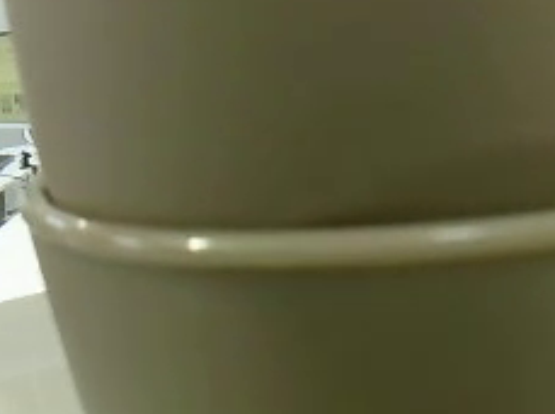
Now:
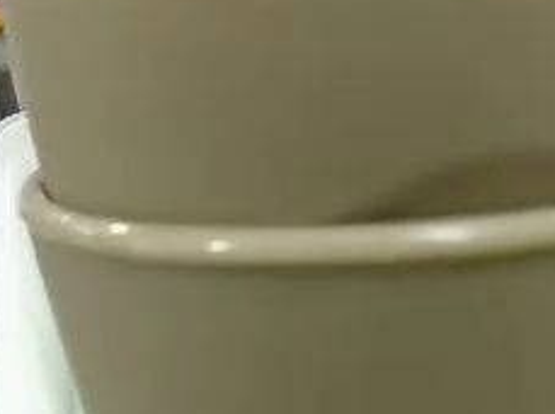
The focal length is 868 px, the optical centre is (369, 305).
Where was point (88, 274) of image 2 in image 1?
on the gripper
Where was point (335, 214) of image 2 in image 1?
moved
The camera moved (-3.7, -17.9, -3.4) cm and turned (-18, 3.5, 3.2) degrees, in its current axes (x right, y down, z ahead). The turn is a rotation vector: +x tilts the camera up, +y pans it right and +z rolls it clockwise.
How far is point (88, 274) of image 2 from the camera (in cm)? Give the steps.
Match in image 1: it moves with the camera, so can't triangulate
Estimated depth ≈ 6.4 cm
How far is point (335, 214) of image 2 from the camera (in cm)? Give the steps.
Match in image 1: it moved, so can't triangulate
Estimated depth ≈ 5.8 cm
